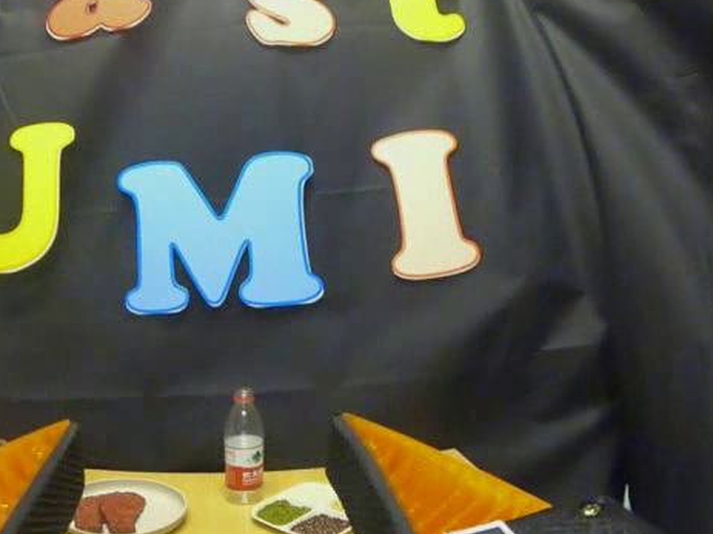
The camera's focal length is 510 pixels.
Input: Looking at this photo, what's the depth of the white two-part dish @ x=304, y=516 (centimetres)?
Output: 64.1 centimetres.
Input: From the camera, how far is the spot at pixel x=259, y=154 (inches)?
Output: 34.6 inches.
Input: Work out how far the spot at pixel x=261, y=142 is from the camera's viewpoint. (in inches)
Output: 34.7 inches.
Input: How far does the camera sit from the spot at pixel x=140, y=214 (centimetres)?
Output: 81.8 centimetres.
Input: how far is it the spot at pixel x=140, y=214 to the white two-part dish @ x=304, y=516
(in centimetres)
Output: 63.9 centimetres.
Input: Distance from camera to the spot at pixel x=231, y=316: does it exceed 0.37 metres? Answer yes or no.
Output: Yes.
